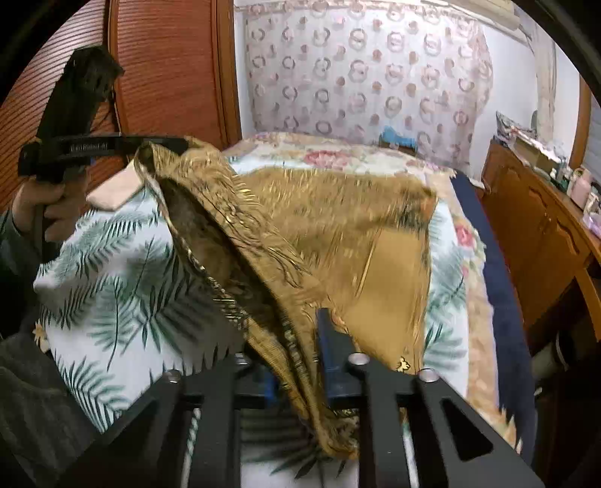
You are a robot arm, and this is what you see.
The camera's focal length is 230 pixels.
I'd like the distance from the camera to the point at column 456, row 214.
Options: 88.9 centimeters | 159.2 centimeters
88.9 centimeters
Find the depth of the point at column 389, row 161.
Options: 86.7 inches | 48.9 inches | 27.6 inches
48.9 inches
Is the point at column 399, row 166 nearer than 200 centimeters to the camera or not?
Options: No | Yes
Yes
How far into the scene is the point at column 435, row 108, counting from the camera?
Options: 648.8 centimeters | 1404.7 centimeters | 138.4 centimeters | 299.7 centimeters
138.4 centimeters
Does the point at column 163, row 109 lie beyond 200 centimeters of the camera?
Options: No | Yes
No
